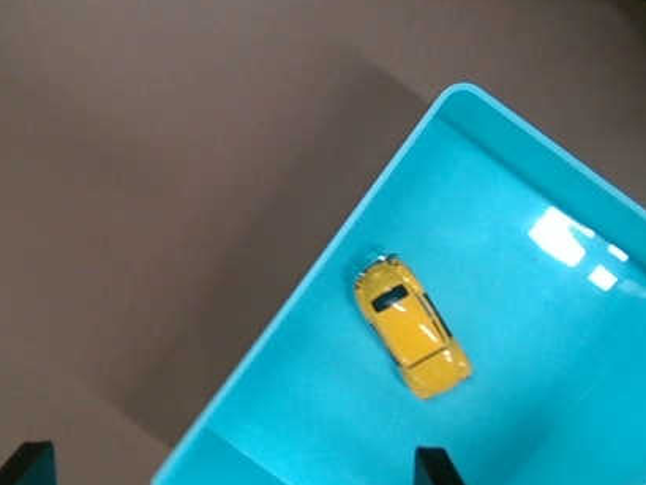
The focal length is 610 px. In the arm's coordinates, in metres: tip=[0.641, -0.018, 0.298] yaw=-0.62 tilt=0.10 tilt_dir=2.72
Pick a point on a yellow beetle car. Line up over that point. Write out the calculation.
Yellow beetle car: pixel (394, 299)
Spot straight below the gripper: (300, 262)
Gap right in the picture ≈ 0.066 m
Gap up in the picture ≈ -0.019 m
Picture right, in the arm's axes = (cos(yaw), sin(yaw)) = (cos(-0.62), sin(-0.62)) = (0.814, -0.581)
Picture up, in the arm's axes = (-sin(yaw), cos(yaw)) = (0.581, 0.814)
Move = gap right · picture right + gap up · picture up = 0.066 · (0.814, -0.581) + (-0.019) · (0.581, 0.814) = (0.043, -0.054) m
New position = tip + move = (0.641, -0.018) + (0.043, -0.054) = (0.684, -0.072) m
Distance to move = √(0.043² + (-0.054)²) = 0.069 m
Lined up already (within 0.02 m)? 0.069 ≥ 0.02, so no
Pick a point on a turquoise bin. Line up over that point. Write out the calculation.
Turquoise bin: pixel (612, 338)
Spot straight below the gripper: (300, 262)
Gap right in the picture ≈ 0.228 m
Gap up in the picture ≈ -0.055 m
Picture right, in the arm's axes = (cos(yaw), sin(yaw)) = (cos(-0.62), sin(-0.62)) = (0.814, -0.581)
Picture up, in the arm's axes = (-sin(yaw), cos(yaw)) = (0.581, 0.814)
Move = gap right · picture right + gap up · picture up = 0.228 · (0.814, -0.581) + (-0.055) · (0.581, 0.814) = (0.154, -0.177) m
New position = tip + move = (0.641, -0.018) + (0.154, -0.177) = (0.795, -0.195) m
Distance to move = √(0.154² + (-0.177)²) = 0.235 m
Lined up already (within 0.02 m)? 0.235 ≥ 0.02, so no
